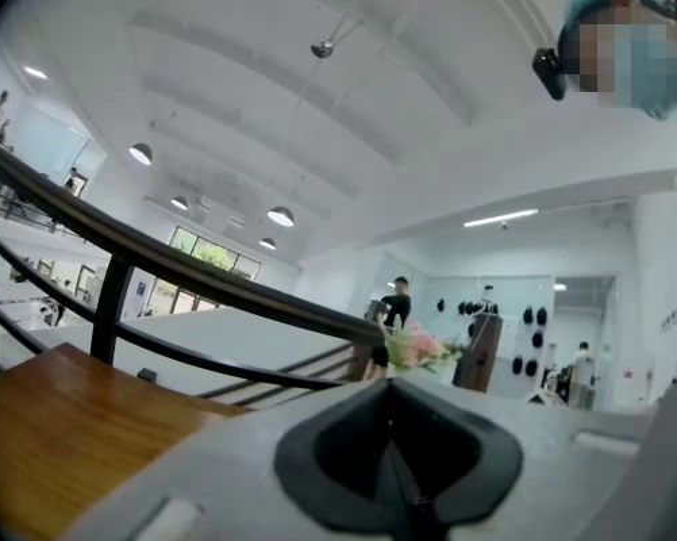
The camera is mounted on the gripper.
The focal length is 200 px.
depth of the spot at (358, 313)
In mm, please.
3668

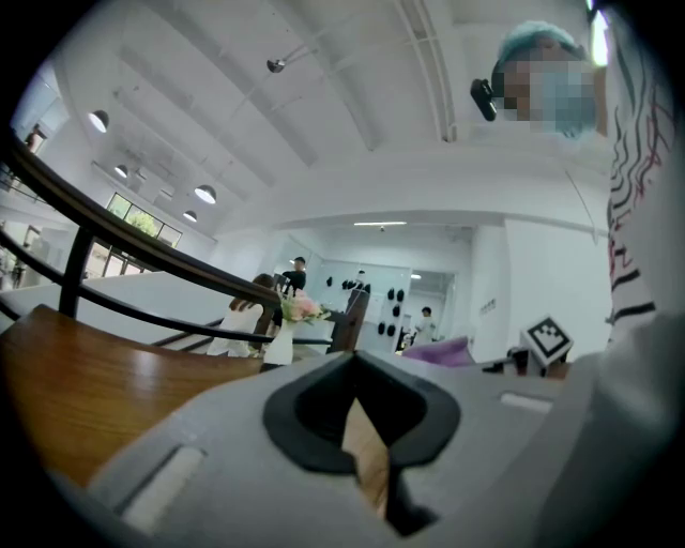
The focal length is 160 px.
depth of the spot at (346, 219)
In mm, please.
2246

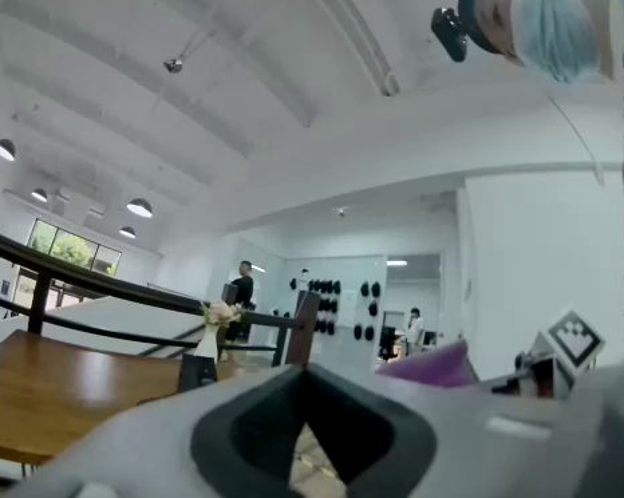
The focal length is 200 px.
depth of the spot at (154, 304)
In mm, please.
892

